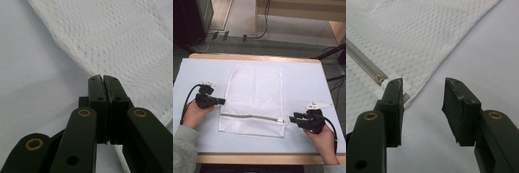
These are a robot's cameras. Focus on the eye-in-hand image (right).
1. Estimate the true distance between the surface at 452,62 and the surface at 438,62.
I get 1.6 cm.
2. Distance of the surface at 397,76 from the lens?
That's 17.5 cm.
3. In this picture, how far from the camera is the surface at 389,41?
20.4 cm from the camera.
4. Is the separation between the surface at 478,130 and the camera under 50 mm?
No.
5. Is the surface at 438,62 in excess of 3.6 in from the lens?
Yes.
